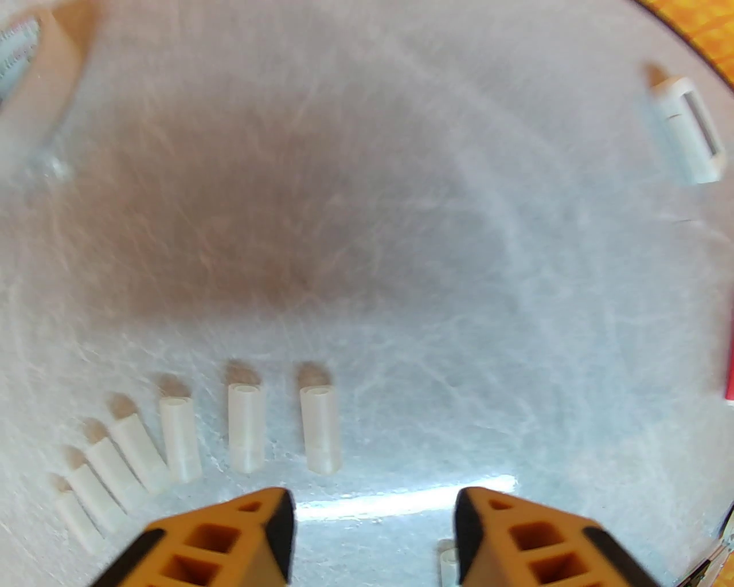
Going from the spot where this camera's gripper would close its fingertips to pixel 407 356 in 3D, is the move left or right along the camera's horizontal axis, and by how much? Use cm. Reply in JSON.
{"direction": "right", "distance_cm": 2.3}

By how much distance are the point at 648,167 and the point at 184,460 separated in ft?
1.052

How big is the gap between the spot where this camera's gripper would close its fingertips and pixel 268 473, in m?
0.082

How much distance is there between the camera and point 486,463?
0.178 meters

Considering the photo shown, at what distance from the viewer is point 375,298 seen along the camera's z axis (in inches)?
6.41

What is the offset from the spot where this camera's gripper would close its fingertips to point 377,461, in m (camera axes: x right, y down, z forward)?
(0.010, 0.024, 0.076)

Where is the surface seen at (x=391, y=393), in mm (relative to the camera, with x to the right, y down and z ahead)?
(11, 37, 167)

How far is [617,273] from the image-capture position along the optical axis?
0.189 m

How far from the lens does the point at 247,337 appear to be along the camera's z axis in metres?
0.154

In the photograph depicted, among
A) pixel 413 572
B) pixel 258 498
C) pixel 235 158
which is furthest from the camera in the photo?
pixel 413 572

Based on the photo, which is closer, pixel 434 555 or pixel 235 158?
pixel 235 158

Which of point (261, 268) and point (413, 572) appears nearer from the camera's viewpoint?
point (261, 268)

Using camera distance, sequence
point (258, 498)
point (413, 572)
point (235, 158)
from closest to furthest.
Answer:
point (258, 498)
point (235, 158)
point (413, 572)

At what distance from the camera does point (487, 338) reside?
17.4 centimetres

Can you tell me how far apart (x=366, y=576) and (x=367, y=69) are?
0.850 ft

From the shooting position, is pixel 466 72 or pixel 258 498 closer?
pixel 258 498

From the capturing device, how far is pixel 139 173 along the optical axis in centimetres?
14.0

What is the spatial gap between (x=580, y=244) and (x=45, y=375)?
0.285 metres

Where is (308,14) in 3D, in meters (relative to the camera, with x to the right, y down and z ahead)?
(-0.029, -0.149, 0.148)

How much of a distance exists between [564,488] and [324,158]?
225 millimetres

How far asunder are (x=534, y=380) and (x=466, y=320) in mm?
52

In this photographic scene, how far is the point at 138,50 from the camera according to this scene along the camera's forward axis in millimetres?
132

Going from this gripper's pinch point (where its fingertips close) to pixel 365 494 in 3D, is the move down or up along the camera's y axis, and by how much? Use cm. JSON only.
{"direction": "down", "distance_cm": 4.2}

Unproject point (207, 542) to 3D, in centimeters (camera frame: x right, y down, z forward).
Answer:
(-3.4, 5.1, 6.6)

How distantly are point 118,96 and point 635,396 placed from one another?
34.4 cm

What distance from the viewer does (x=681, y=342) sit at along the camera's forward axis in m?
0.207

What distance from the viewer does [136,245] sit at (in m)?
0.142
